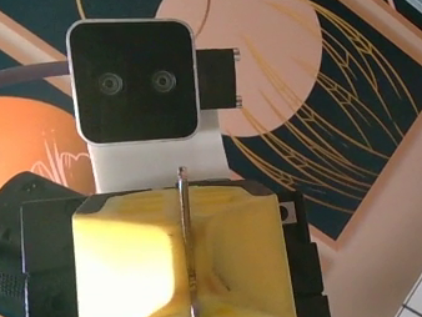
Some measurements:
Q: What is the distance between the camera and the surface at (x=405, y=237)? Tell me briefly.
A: Along the camera's viewing axis, the surface at (x=405, y=237) is 73.5 cm out.
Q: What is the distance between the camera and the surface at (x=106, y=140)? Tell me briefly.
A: Along the camera's viewing axis, the surface at (x=106, y=140) is 17.9 cm out.
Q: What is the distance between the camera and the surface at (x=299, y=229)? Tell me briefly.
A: Along the camera's viewing axis, the surface at (x=299, y=229) is 18.5 cm out.
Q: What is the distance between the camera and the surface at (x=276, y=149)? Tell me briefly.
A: Along the camera's viewing axis, the surface at (x=276, y=149) is 74.0 cm out.
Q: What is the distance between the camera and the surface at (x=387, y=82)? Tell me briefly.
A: Along the camera's viewing axis, the surface at (x=387, y=82) is 75.0 cm out.
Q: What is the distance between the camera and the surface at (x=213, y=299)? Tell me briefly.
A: Along the camera's viewing axis, the surface at (x=213, y=299) is 9.5 cm out.
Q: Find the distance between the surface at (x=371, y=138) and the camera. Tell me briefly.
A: The surface at (x=371, y=138) is at a depth of 74.4 cm.
